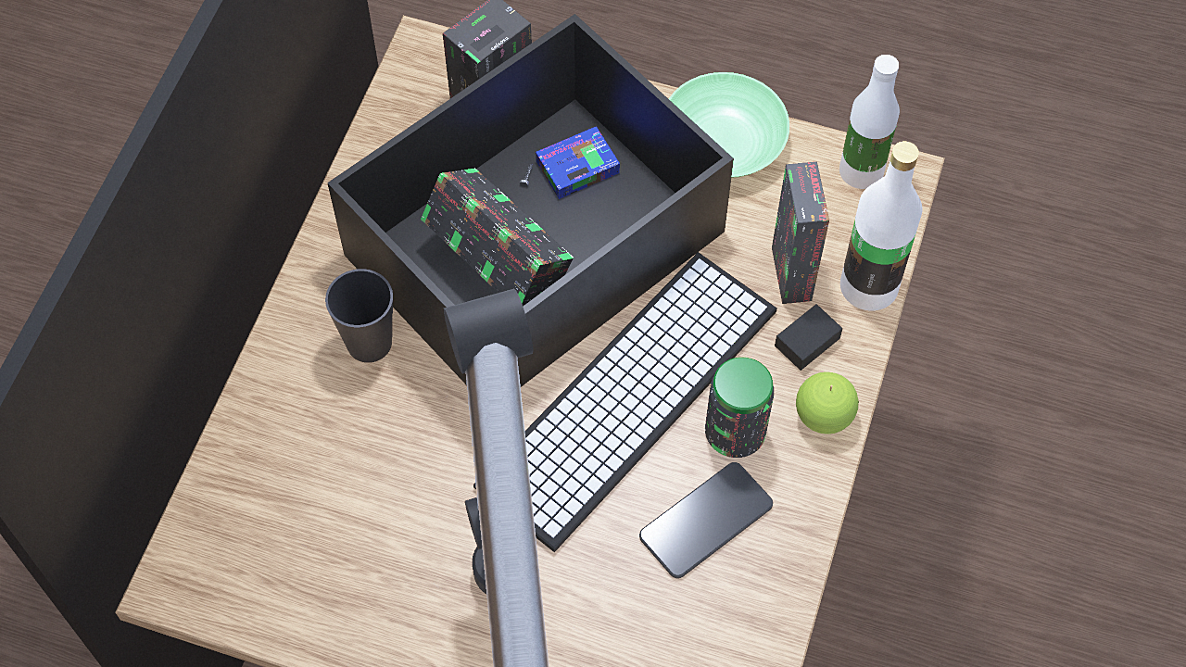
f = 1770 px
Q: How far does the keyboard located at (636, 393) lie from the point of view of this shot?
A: About 2.19 m from the camera.
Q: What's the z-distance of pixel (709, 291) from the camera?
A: The camera is 2.26 m from pixel (709, 291).
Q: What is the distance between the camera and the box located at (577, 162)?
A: I'd estimate 2.35 m.
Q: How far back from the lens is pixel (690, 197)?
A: That's 2.17 m.
